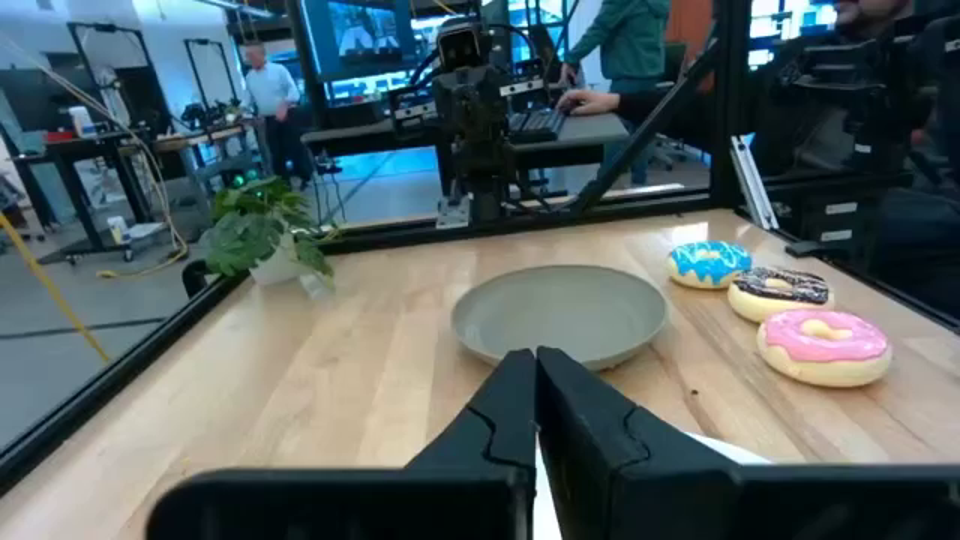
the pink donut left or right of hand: right
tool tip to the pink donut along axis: 0.217 m
